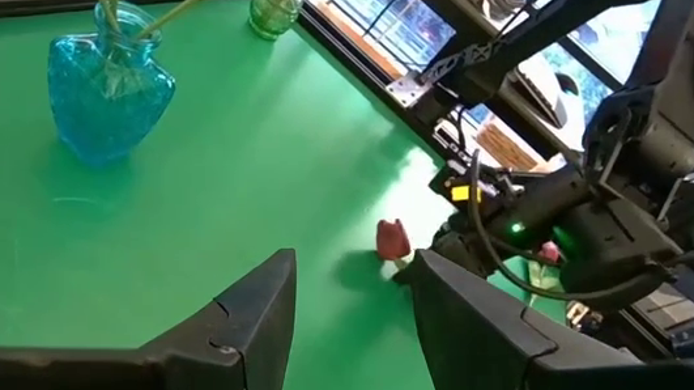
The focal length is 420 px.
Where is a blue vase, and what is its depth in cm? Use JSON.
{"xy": [111, 87], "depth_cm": 30.3}
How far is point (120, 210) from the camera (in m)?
0.349
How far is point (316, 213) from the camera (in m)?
0.473
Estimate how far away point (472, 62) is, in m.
0.641
